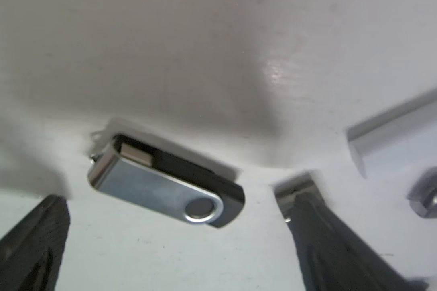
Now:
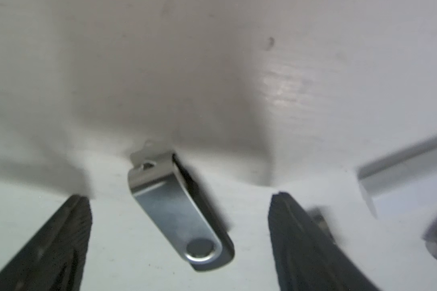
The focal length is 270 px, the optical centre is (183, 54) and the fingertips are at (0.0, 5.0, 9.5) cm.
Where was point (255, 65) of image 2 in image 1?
[247, 20]
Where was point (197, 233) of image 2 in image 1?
[188, 197]
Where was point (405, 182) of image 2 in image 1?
[395, 140]
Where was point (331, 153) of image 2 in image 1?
[322, 114]
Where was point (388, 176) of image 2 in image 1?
[378, 136]
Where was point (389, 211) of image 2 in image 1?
[377, 172]
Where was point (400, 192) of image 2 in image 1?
[388, 151]
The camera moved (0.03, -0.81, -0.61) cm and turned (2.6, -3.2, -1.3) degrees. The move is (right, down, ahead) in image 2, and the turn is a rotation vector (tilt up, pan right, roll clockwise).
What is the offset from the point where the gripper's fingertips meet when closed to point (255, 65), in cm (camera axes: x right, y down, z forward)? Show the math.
Match in image 1: (247, 20)
Lens distortion: small
Corrected for the turn = (247, 20) rotated by (-2.6, 3.2, 1.3) degrees = (263, 34)
Parallax in y = 34 - 65 = -31 px
Pixels from centre = 34 - 54 = -20 px
Depth = (focal length * move down - pixels from centre * move ahead) / parallax = (270 * (-0.81) - (-20) * (-0.61)) / (-31) = (-218.7 - 12.2) / (-31) = -230.9 / (-31) = 7.4 cm
Right of the camera = (x - centre x) * depth / focal length = (255 - 183) * 7.4 / 270 = 2.0 cm
Down from the camera = (y - centre y) * depth / focal length = (65 - 54) * 7.4 / 270 = 0.3 cm
Offset = (right, down, depth) - fingertips = (2.0, 0.3, 7.4) - (0.0, 5.0, 9.5) = (2.0, -4.7, -2.1) cm
Between the fingers? no
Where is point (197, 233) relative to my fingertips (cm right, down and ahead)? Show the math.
Match in image 1: (188, 197)
Lens distortion: small, but non-square pixels can throw off triangulation
Depth by eye: about 9.8 cm
Right of the camera: about 0.5 cm
Down from the camera: about 6.1 cm
Offset = (right, down, depth) - fingertips = (0.5, 6.1, 9.8) - (0.0, 5.0, 9.5) = (0.5, 1.1, 0.3) cm
Between the fingers? maybe
